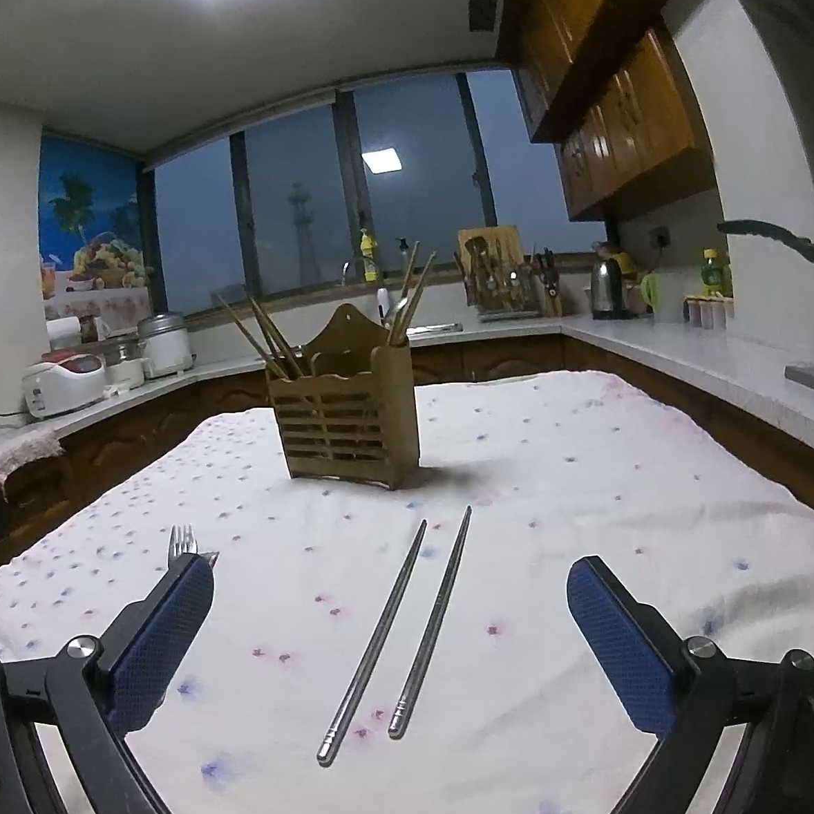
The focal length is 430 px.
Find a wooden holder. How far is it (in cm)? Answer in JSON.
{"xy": [345, 422], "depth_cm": 42.6}
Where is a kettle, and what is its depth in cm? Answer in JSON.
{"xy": [607, 285], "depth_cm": 131.5}
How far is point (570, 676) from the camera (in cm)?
16.8
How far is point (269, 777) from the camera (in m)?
0.14
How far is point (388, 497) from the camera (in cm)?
40.3
